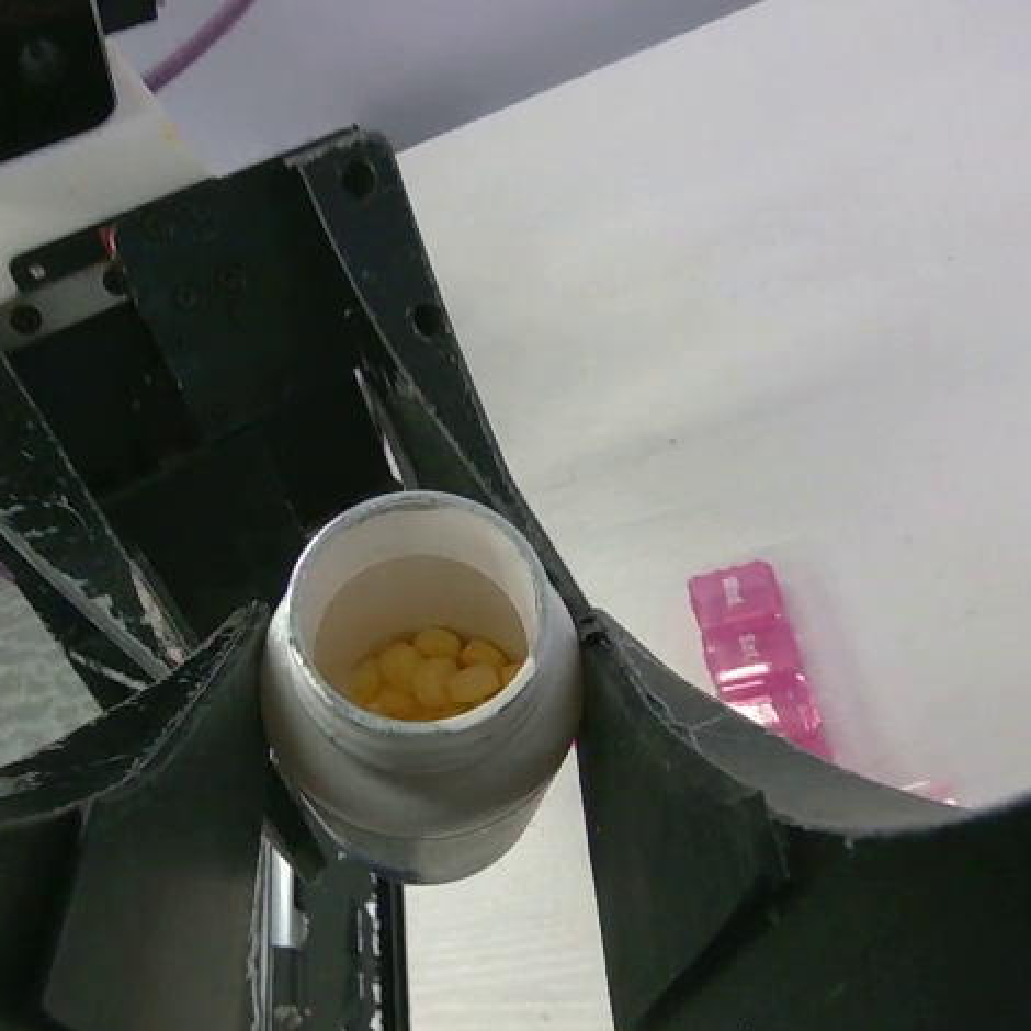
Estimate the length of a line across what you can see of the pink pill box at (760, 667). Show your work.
Physical size ≈ 3.8 cm
Endpoints: (714, 682), (799, 655)
Size in the image = √((799 - 714)² + (682 - 655)²) = 89 px
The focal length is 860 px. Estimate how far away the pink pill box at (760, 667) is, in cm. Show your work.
Distance from the camera = focal length · physical size / size in the image = 860 · 3.8 / 89 = 36.7 cm
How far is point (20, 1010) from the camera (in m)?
0.060
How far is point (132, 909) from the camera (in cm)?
7.3
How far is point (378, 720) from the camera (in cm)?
10.3
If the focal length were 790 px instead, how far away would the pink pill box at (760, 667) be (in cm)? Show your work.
Distance from the camera = focal length · physical size / size in the image = 790 · 3.8 / 89 = 33.7 cm
